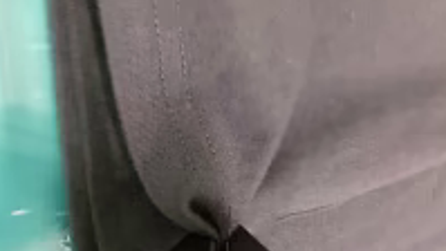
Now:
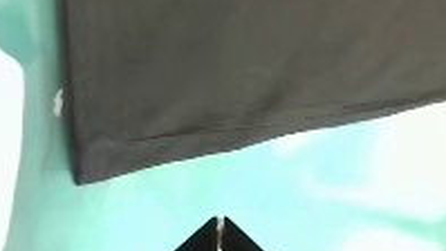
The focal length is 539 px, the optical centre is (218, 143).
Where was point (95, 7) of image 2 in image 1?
out of view
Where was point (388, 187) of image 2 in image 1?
out of view
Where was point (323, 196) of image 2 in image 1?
out of view
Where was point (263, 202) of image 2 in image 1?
out of view
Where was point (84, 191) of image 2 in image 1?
out of view
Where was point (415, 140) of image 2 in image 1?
out of view
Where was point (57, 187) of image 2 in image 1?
out of view
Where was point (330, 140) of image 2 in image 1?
out of view
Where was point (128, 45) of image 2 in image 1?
out of view
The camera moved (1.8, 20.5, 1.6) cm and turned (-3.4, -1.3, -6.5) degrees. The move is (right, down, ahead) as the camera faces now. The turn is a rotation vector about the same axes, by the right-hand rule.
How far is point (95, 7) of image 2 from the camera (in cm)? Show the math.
Match in image 1: out of view, so can't triangulate
Depth: about 24.0 cm
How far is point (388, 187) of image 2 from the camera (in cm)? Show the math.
Match in image 1: out of view, so can't triangulate
Depth: about 40.3 cm
